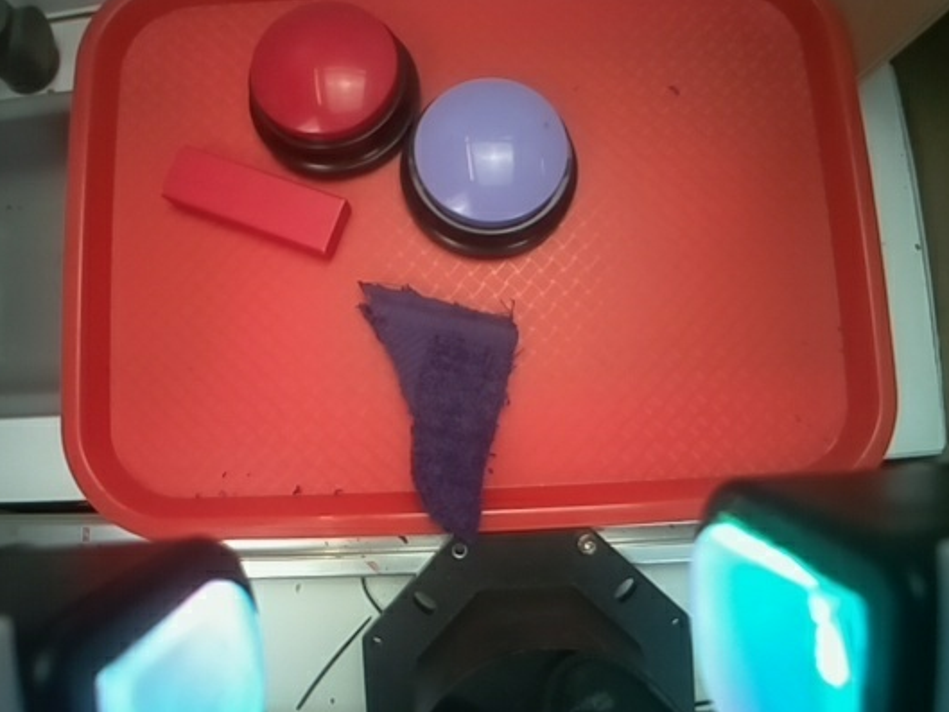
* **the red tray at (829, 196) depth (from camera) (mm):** 308
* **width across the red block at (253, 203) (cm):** 3
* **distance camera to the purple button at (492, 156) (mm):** 270
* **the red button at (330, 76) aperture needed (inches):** 3
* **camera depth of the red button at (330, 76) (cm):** 27
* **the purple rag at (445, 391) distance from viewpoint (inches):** 11
